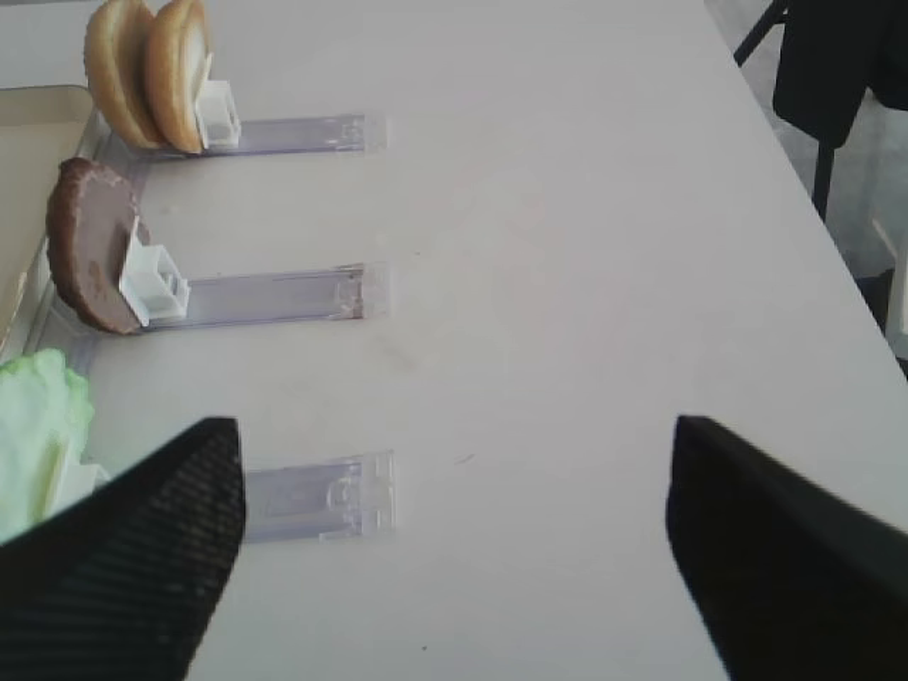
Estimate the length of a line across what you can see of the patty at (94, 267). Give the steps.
Actual size ≈ 7.5 cm
Edge pixels: (84, 158), (101, 329)
Size in the image = √((101 − 84)² + (329 − 158)²) = 172 px
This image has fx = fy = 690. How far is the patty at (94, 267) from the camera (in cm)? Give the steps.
Depth = focal length × actual size / size in the image = 690 × 7.5 / 172 = 30.1 cm
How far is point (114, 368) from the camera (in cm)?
33.6
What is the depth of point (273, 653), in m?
0.27
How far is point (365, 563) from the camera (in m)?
0.28
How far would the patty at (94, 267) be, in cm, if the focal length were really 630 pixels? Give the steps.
Depth = focal length × actual size / size in the image = 630 × 7.5 / 172 = 27.5 cm
